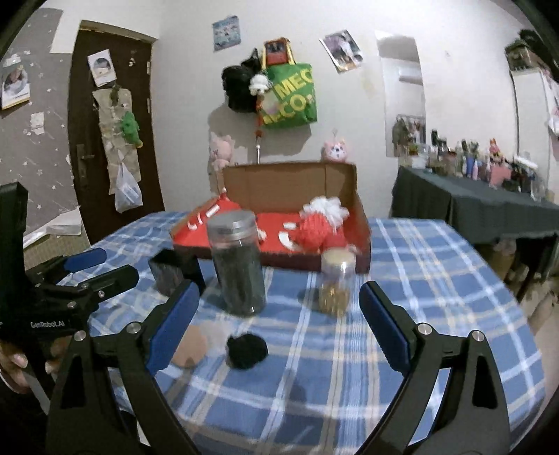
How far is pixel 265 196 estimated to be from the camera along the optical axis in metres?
0.59

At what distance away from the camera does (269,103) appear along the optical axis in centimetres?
108.2

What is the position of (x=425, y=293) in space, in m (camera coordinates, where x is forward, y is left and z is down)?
(0.252, -0.220, 0.104)

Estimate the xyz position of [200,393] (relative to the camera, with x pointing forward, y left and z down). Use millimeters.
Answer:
(153, 76, 167)

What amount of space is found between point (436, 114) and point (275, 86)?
1068 mm

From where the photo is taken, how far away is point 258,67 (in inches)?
42.03

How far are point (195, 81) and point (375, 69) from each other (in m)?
1.26

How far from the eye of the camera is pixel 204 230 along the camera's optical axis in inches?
18.56

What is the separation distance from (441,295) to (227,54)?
1692 mm

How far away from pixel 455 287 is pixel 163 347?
1.237ft

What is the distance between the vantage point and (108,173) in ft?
3.62

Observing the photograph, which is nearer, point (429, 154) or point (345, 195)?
point (345, 195)

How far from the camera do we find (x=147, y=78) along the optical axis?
1.28 meters

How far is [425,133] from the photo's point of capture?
1078mm

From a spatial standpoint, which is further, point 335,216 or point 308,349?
point 335,216

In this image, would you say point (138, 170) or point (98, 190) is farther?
point (138, 170)

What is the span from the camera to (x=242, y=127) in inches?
53.19
